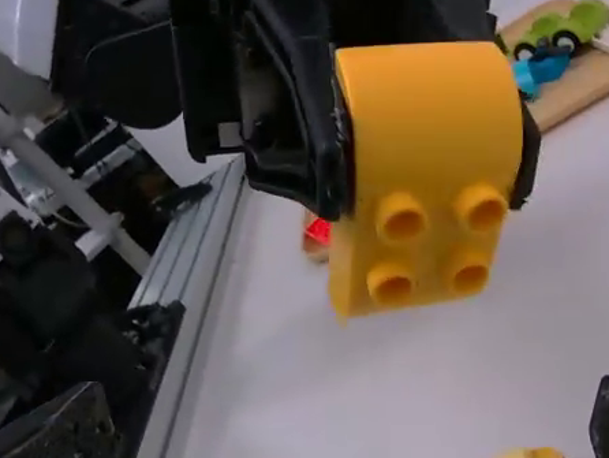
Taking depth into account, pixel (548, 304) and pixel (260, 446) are 0.218 m apart.
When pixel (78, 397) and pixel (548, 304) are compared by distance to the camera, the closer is pixel (78, 397).
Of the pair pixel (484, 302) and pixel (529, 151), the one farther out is pixel (484, 302).
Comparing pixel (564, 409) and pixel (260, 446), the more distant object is pixel (260, 446).
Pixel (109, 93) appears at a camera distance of 0.244 m.
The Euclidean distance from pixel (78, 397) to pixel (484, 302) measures 0.298 m.
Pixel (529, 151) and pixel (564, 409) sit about 0.206 m from each other.
